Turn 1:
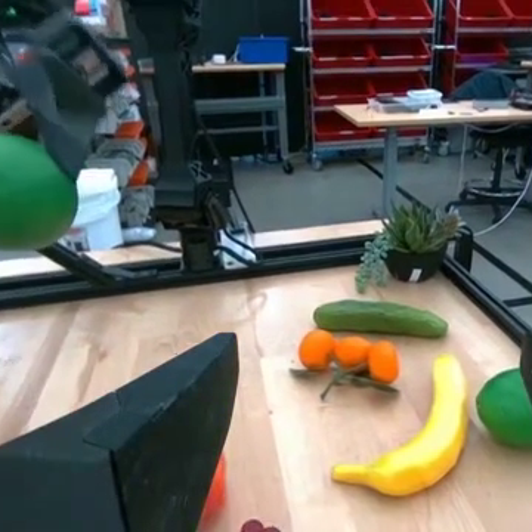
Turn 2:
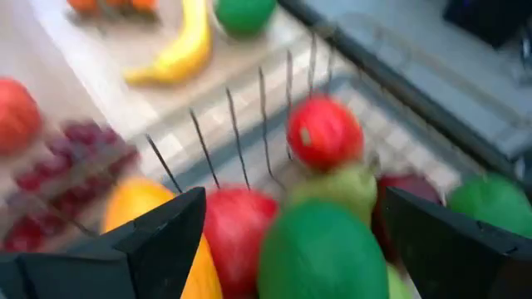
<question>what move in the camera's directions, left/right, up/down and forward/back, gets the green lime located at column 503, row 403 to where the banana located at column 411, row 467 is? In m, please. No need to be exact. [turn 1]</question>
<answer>left 0.08 / down 0.04 / back 0.03</answer>
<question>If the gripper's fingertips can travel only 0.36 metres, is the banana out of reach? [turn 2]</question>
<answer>no</answer>
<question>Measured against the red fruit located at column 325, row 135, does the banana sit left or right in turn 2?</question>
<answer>left</answer>
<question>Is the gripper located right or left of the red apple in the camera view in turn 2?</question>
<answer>left</answer>
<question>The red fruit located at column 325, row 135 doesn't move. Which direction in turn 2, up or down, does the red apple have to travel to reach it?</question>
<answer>up</answer>
